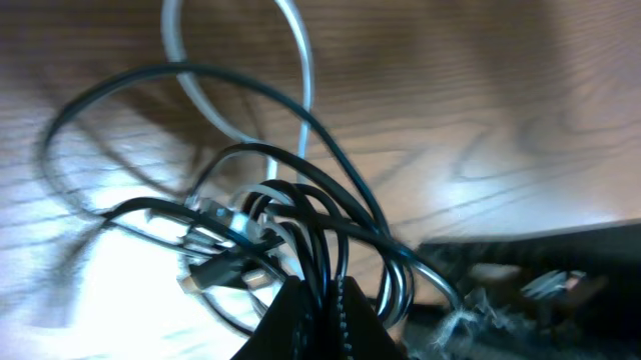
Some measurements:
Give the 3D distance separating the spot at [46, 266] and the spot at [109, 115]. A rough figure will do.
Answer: Around 3 inches
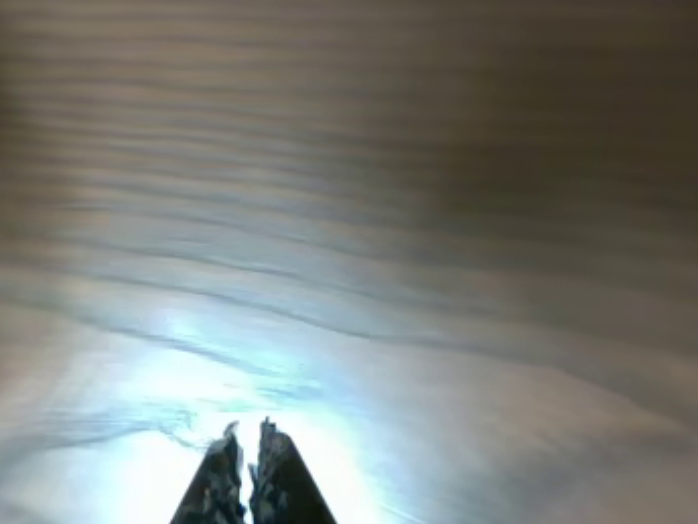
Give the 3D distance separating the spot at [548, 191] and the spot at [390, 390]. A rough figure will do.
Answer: Around 2 inches
